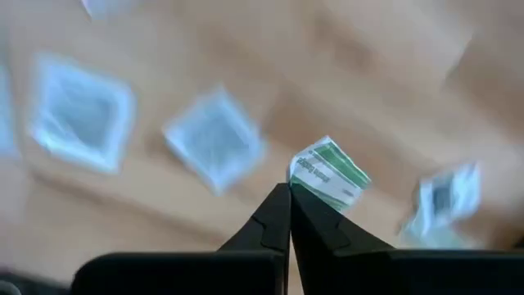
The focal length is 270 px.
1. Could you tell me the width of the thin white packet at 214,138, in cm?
5.5 cm
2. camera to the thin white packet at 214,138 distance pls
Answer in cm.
18.4 cm
